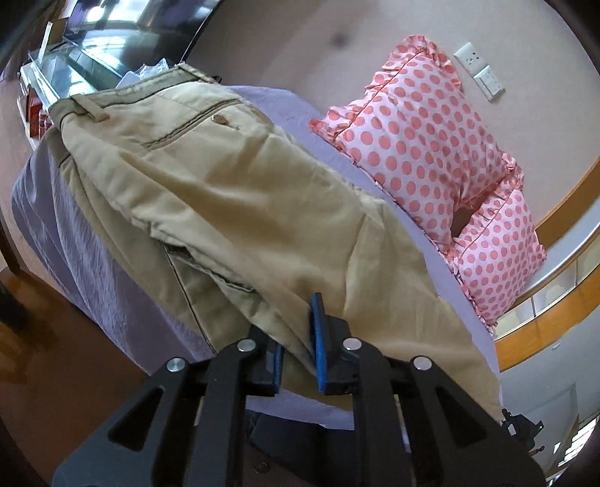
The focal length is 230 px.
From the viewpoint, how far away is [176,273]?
9.8 centimetres

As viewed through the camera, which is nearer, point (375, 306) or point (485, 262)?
point (375, 306)

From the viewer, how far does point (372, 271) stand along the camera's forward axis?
193 millimetres

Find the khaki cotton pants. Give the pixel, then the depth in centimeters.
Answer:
(233, 195), 13.2 centimeters

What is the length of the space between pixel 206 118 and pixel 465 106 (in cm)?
62.3

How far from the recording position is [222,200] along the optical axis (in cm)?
12.6

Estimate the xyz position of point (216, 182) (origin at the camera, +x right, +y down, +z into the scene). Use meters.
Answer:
(-0.050, -0.038, 0.130)

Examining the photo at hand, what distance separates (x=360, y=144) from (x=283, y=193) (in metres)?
0.33

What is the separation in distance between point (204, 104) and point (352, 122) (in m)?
0.37

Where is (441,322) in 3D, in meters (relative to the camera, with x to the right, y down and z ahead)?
(0.210, 0.115, 0.280)

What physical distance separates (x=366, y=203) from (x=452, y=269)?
1.510ft

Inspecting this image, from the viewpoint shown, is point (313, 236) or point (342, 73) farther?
point (342, 73)

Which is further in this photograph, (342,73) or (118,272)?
(342,73)

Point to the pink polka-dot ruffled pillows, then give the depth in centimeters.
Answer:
[424, 135], 42.9 centimeters

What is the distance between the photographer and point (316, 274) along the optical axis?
0.15m

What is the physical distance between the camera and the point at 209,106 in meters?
0.16

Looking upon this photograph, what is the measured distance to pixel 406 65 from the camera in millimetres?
401

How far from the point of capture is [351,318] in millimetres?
156

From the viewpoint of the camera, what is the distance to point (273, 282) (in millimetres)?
103
